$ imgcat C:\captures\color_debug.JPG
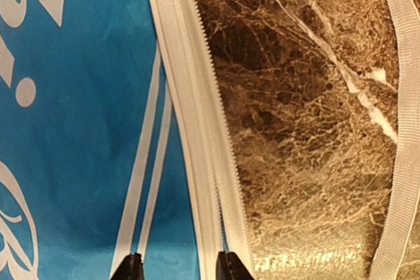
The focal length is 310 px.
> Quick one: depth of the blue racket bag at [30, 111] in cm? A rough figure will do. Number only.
12
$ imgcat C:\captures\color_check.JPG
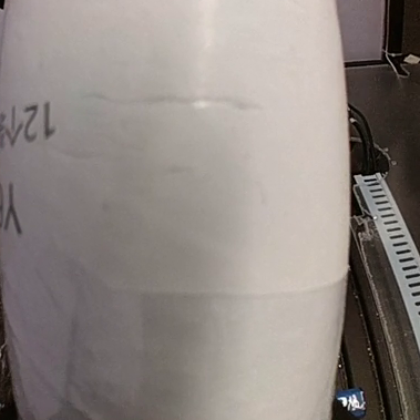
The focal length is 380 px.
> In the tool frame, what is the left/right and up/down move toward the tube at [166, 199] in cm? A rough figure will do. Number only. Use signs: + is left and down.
0, -7
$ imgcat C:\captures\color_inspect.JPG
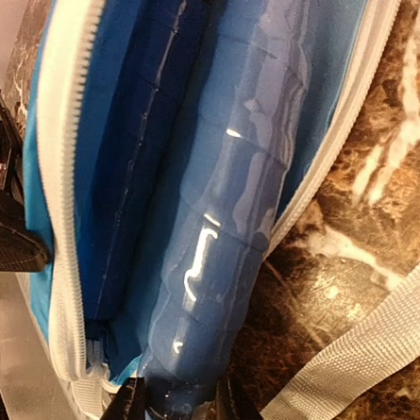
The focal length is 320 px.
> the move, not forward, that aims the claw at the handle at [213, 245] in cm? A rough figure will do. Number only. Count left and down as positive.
-1, -5
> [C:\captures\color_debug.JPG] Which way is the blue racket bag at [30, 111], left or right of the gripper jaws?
left
